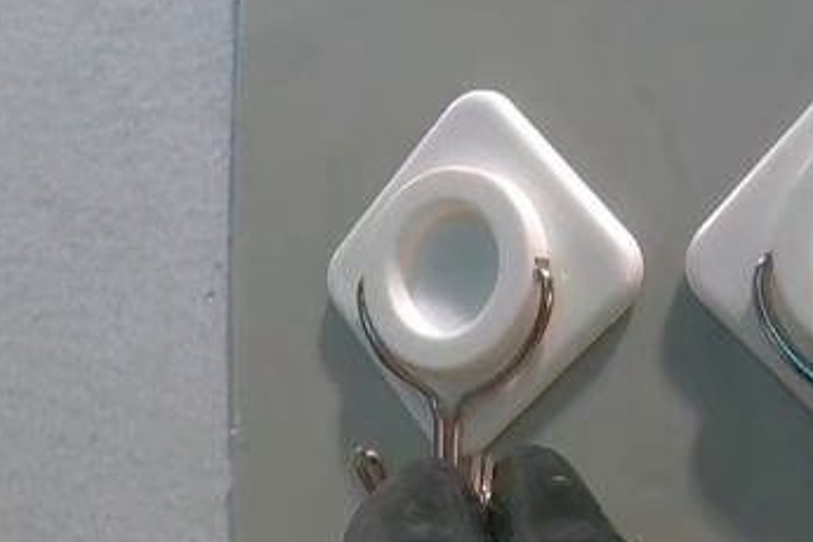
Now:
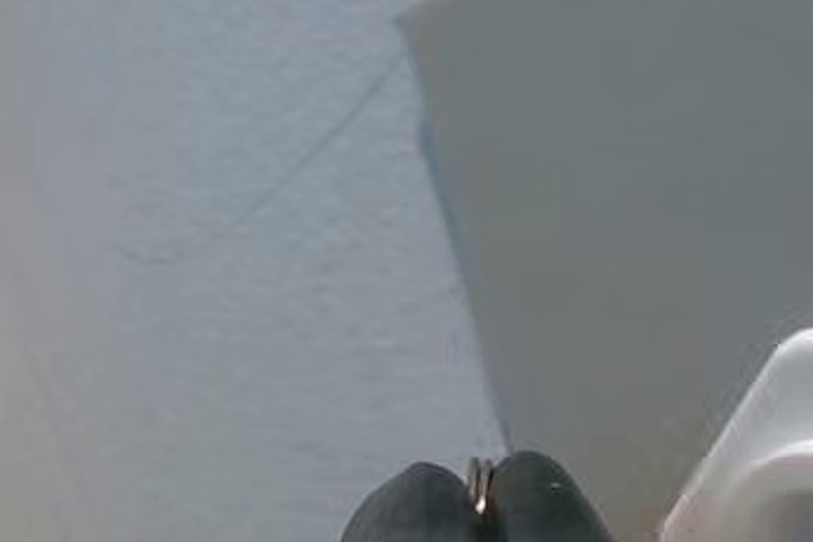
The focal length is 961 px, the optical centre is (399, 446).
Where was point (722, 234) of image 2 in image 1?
[438, 20]
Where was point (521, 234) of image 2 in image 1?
[289, 9]
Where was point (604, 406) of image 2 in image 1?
[316, 160]
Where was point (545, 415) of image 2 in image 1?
[267, 169]
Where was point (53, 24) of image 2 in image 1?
out of view
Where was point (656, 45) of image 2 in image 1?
out of view
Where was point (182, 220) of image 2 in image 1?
out of view
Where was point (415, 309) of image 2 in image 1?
[183, 71]
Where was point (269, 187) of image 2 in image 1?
out of view
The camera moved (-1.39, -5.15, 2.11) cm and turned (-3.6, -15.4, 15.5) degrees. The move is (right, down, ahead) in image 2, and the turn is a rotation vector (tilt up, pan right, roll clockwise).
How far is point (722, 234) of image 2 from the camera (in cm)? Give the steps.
Match in image 1: (438, 20)
Lens distortion: small
Corrected for the turn = (438, 20) rotated by (3.6, 15.4, -15.5) degrees = (574, -100)
Disparity in y = -100 − 234 = -334 px
Pixels from centre = -100 − 446 = -546 px
Depth = (focal length × move down − pixels from centre × move ahead) / disparity = (961 × (-5.15) − (-546) × 2.11) / (-334) = (-4949.15 − (-1152.06)) / (-334) = -3797.09 / (-334) = 11.4 cm
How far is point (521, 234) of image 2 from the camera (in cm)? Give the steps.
Match in image 1: (289, 9)
Lens distortion: small
Corrected for the turn = (289, 9) rotated by (3.6, 15.4, -15.5) degrees = (422, -49)
Disparity in y = -49 − 234 = -283 px
Pixels from centre = -49 − 446 = -495 px
Depth = (focal length × move down − pixels from centre × move ahead) / disparity = (961 × (-5.15) − (-495) × 2.11) / (-283) = (-4949.15 − (-1044.45)) / (-283) = -3904.7 / (-283) = 13.8 cm
